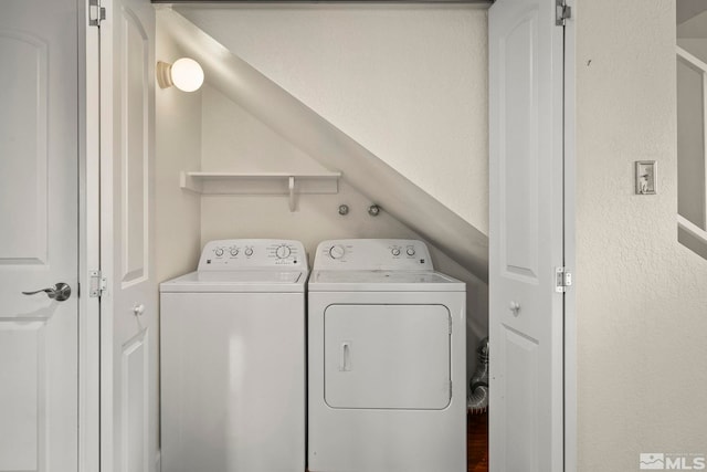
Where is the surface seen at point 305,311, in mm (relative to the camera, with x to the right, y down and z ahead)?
(-229, 357, 1841)

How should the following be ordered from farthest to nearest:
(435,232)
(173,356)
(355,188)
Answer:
(355,188)
(435,232)
(173,356)

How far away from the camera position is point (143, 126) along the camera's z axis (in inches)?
61.9

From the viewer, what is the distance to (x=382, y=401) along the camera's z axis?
1.77 m

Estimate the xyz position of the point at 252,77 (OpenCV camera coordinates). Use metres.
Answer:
(-0.47, -0.73, 1.79)

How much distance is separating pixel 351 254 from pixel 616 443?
152 centimetres

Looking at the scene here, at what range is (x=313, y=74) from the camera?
64.7 inches

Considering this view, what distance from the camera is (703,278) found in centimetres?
130

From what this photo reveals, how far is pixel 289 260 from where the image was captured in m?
2.36

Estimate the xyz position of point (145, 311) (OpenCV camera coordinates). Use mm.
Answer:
(-867, 313, 1610)

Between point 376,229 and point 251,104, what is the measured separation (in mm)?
1084

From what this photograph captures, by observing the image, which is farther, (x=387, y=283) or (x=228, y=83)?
(x=228, y=83)

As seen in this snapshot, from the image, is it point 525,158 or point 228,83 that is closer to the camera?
point 525,158

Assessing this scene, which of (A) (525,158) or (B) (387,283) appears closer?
(A) (525,158)

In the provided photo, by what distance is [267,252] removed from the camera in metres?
2.38

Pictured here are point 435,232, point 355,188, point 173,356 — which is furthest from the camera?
point 355,188

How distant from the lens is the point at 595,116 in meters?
1.30

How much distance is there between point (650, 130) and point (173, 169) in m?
2.07

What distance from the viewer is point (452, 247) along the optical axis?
216cm

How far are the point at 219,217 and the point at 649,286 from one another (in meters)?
2.27

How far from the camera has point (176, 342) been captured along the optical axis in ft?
5.80

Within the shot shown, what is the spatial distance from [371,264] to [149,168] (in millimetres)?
1300

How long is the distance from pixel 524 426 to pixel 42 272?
5.94 feet
